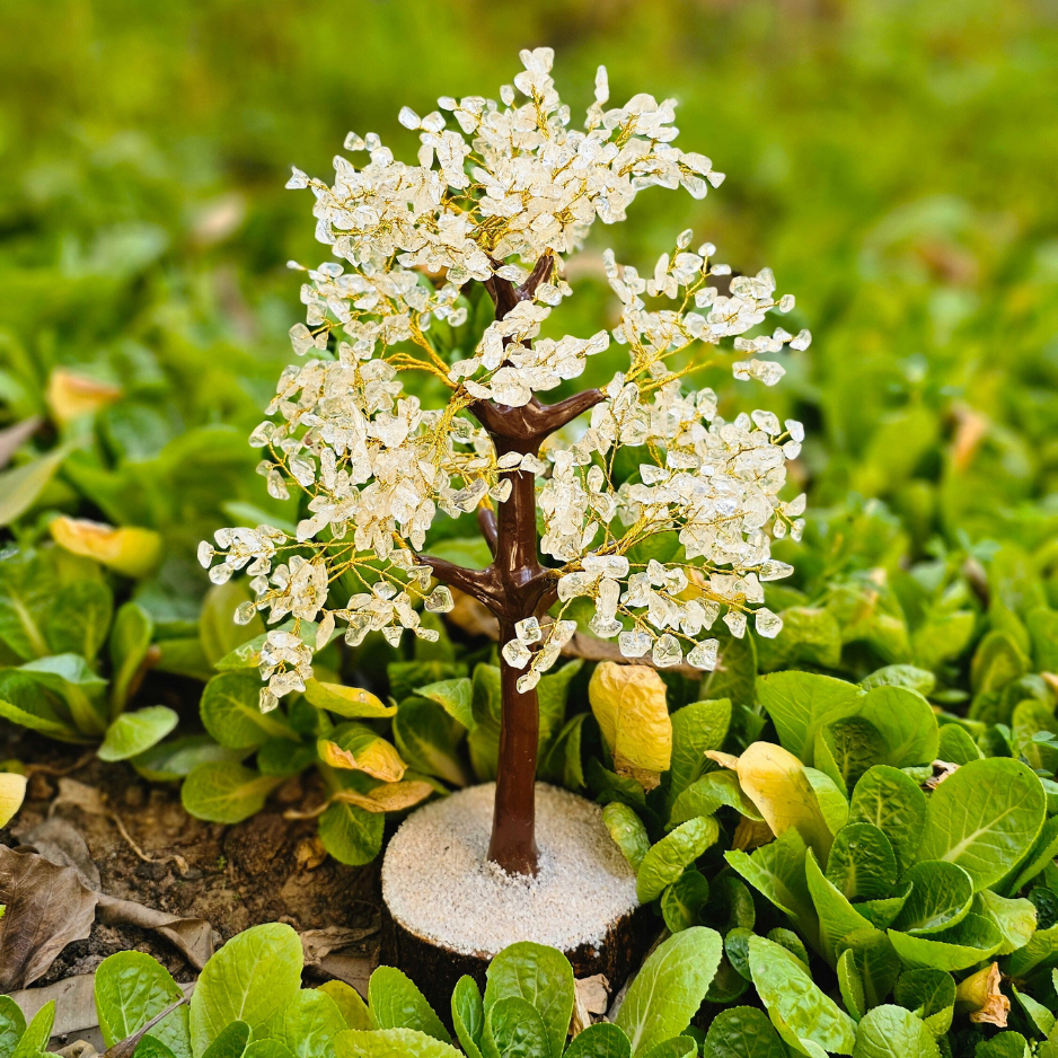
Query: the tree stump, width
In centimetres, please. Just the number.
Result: 7.7
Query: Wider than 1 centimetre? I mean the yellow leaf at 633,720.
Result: Yep.
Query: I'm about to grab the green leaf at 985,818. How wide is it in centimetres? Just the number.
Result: 3.2
